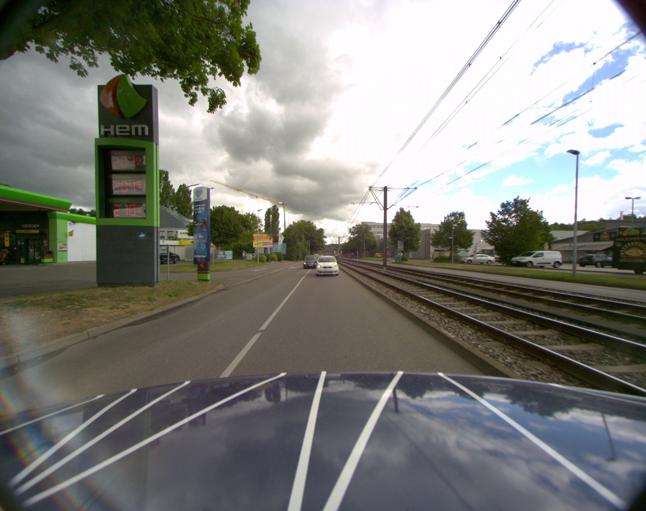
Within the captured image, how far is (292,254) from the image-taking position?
184 feet

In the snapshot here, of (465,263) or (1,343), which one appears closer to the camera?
(1,343)

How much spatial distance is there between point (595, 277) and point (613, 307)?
12396 mm

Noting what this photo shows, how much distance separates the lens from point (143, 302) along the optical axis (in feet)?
22.9

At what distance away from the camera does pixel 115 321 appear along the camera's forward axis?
5354 millimetres

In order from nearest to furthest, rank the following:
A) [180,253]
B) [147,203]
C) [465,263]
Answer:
[147,203], [180,253], [465,263]

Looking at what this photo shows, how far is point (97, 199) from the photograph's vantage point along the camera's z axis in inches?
324

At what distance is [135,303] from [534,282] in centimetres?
2009

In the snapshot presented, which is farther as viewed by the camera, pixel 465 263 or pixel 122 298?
pixel 465 263

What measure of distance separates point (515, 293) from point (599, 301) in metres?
2.31

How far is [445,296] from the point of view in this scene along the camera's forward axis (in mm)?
8095

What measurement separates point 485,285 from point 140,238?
49.1ft

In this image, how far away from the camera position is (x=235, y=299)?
357 inches

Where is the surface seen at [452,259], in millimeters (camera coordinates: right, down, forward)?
(22709, 190, 40211)

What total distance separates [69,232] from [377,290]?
26007mm

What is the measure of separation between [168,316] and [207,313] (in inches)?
41.6

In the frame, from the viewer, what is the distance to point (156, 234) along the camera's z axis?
28.2ft

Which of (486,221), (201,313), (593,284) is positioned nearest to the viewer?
(201,313)

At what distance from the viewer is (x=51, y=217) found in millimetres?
18208

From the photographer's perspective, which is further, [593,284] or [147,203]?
[593,284]

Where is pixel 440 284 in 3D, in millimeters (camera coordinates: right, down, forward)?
(5822, 1338, 11415)

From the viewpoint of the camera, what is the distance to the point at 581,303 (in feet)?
22.8

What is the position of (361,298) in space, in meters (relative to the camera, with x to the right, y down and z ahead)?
(1.38, 1.52, 8.53)
